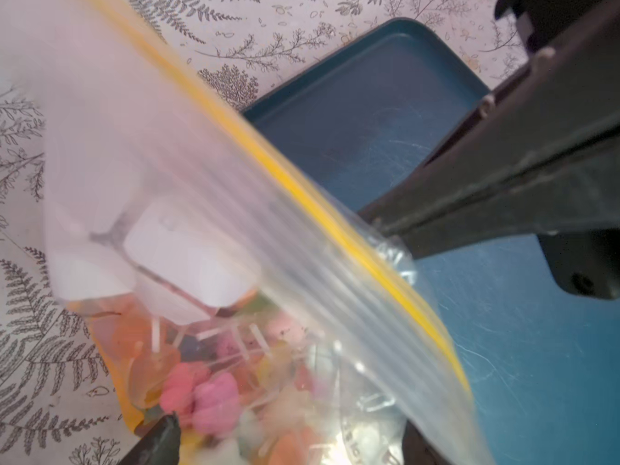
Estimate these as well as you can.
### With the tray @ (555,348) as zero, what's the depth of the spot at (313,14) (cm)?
5.3 centimeters

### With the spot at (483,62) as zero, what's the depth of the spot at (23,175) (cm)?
-16.4 centimeters

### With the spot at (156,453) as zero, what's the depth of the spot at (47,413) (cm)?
6.4 centimeters

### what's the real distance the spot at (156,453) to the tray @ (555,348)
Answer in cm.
27.4 centimeters

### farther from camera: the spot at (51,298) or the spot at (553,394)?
the spot at (553,394)

